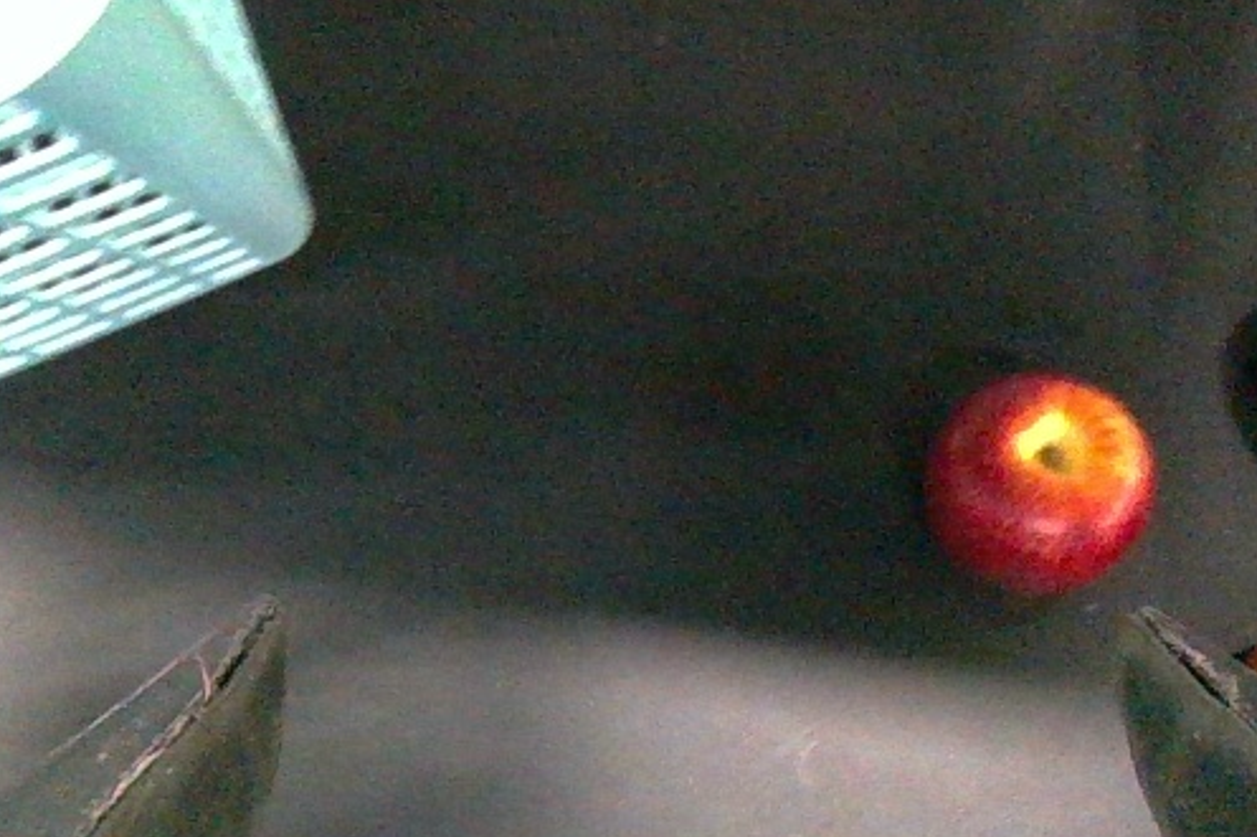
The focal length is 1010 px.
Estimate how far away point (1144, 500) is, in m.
0.371
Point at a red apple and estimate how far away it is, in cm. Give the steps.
Pixel: (1037, 485)
Edges: (939, 438), (1143, 529)
Size in the image = √((1143 − 939)² + (529 − 438)²) = 223 px
True size ≈ 8.0 cm
Depth = focal length × true size / size in the image = 1010 × 8.0 / 223 = 36.2 cm
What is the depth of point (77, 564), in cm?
45.1
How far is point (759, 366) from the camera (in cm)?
46.0
